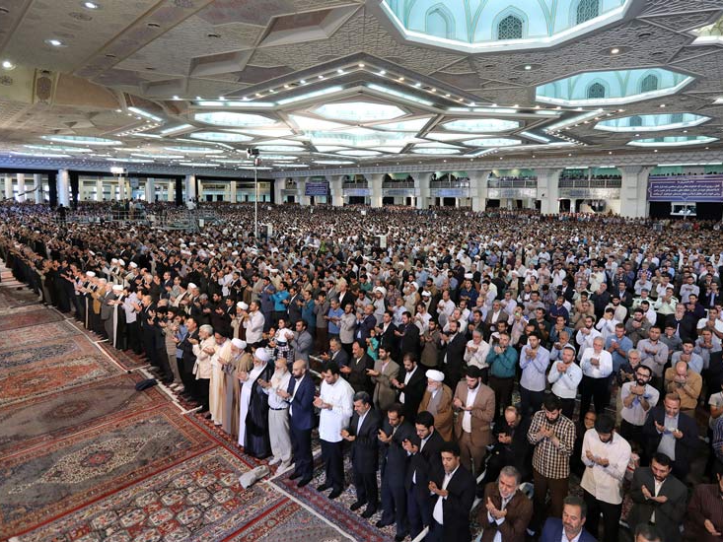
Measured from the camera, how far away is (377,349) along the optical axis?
5.78 metres

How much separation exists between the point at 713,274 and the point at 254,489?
36.0ft

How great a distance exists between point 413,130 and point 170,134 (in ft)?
36.6

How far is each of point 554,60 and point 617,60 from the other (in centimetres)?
127

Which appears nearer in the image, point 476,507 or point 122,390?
point 476,507

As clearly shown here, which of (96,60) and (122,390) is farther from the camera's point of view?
(96,60)

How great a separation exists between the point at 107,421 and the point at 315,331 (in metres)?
3.51

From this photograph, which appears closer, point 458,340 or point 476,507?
point 476,507

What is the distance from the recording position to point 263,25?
7320 millimetres

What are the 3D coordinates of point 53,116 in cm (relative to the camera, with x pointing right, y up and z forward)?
(-1089, 546, 1586)

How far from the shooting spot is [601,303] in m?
8.50

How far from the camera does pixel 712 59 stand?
29.7ft

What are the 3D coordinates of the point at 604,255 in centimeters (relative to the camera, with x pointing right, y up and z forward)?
(700, 44, 1310)

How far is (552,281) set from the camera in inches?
409

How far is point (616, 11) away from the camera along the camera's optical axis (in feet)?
22.5

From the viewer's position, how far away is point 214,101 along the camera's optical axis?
13.7 m

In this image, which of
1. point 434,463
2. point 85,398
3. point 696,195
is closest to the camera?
point 434,463

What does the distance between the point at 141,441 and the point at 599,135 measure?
20.3 m

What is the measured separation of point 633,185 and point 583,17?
75.9 feet

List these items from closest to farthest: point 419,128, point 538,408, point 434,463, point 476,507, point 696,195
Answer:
1. point 434,463
2. point 476,507
3. point 538,408
4. point 419,128
5. point 696,195

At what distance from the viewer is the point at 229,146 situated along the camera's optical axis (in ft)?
83.9

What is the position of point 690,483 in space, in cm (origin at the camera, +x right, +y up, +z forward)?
(292, -188, 403)

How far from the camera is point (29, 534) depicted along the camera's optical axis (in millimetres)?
3961
